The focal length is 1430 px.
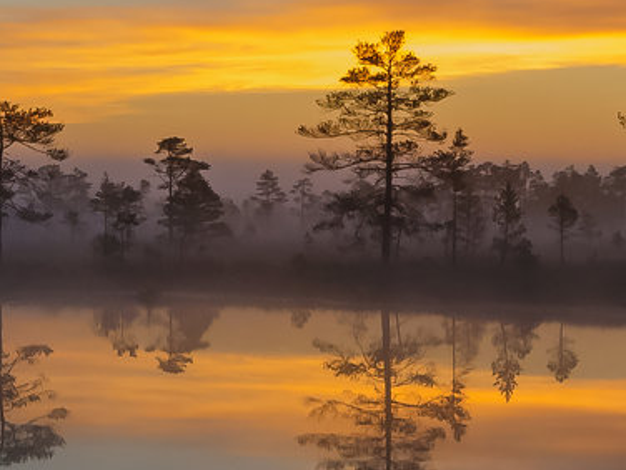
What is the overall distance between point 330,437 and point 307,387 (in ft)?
22.3

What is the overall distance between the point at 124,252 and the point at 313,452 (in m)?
63.1

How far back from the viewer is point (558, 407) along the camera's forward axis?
24176mm

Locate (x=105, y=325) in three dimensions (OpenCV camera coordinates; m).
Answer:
(-6.47, 2.90, 46.58)

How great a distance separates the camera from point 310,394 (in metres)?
26.6

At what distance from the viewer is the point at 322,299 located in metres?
59.3

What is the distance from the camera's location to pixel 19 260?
7970cm

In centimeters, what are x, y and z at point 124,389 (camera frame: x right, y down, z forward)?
(-350, 291, 2759)

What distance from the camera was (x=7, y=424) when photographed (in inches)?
894

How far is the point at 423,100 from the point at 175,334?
29.2 meters

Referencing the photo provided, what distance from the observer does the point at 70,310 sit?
2189 inches

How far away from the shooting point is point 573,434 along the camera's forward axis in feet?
68.7

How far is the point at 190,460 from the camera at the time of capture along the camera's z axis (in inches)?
738

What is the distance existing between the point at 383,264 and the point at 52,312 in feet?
50.9

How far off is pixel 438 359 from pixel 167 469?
620 inches

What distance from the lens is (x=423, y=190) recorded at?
67.8 m

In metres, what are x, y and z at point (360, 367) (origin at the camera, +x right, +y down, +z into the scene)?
(1.07, 2.92, 31.52)
